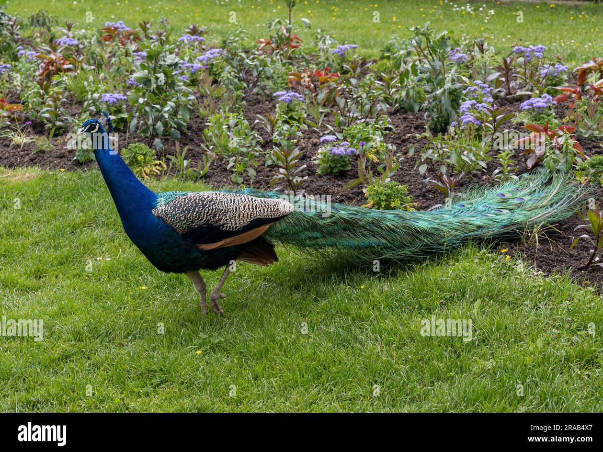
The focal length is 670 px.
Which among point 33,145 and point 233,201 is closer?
point 233,201

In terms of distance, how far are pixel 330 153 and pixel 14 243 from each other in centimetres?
295

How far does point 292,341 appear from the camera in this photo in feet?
14.1

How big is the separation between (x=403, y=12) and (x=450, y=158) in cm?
873

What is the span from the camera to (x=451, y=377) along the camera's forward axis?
386 cm

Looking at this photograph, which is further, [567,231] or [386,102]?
[386,102]

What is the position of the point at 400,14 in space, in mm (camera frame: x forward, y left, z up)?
(13672, -2040, 4350)

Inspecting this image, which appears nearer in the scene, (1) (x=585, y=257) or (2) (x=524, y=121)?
(1) (x=585, y=257)

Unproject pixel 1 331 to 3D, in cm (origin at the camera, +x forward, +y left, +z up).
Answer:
(455, 205, -72)

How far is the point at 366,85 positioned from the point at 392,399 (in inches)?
183

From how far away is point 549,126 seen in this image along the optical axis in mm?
6546

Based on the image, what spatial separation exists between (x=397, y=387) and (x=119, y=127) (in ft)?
16.3

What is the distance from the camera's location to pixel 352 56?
907cm

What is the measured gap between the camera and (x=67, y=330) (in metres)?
4.52

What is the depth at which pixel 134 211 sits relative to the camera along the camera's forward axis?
14.0ft

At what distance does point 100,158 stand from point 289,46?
17.8 ft

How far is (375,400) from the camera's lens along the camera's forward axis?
12.4 feet

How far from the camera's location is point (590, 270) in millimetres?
4653

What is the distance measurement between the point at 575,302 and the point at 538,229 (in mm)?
896

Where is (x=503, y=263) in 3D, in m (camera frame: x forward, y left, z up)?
(4.77, -1.45, -0.27)

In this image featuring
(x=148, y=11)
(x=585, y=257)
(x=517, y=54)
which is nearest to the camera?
(x=585, y=257)

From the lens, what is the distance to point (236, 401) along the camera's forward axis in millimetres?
3859

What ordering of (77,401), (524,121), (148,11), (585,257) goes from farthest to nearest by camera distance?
(148,11), (524,121), (585,257), (77,401)
